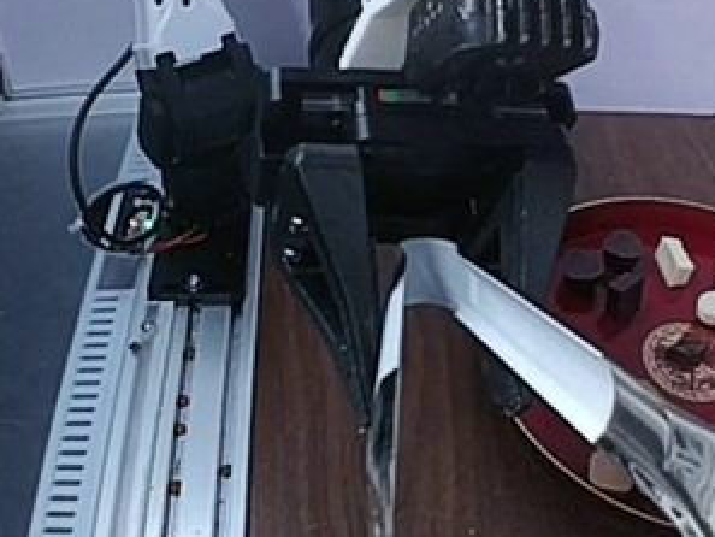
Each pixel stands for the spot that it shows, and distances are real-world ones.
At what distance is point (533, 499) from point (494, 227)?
0.254 meters

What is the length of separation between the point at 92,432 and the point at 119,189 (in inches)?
9.65

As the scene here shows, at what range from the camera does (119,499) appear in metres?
0.450

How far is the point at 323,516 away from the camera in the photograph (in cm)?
44.8

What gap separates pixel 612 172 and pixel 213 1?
37.6cm

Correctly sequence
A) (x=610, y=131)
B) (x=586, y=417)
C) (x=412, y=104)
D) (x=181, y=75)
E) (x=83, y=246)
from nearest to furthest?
(x=586, y=417), (x=412, y=104), (x=181, y=75), (x=83, y=246), (x=610, y=131)

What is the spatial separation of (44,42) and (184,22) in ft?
1.052

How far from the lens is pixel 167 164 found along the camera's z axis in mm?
572

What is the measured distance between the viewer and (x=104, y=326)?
551mm

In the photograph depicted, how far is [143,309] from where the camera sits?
0.563m

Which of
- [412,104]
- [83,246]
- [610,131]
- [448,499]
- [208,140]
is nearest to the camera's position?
[412,104]

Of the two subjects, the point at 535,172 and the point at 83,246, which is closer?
the point at 535,172

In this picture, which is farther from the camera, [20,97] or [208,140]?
[20,97]

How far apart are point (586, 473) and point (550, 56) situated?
341mm

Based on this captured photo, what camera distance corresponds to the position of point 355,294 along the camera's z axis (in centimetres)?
22.3

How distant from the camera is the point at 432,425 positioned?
0.495m

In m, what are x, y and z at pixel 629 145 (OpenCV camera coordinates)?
(0.251, -0.114, 0.723)

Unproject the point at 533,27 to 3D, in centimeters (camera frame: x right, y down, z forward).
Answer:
(3.9, -5.3, 17.3)

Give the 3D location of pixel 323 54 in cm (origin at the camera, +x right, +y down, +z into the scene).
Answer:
(-1.2, -7.4, 27.7)

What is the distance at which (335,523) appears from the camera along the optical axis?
1.460ft

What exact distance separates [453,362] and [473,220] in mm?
270

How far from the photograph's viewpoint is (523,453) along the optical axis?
18.87 inches

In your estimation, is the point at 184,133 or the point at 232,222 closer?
the point at 184,133
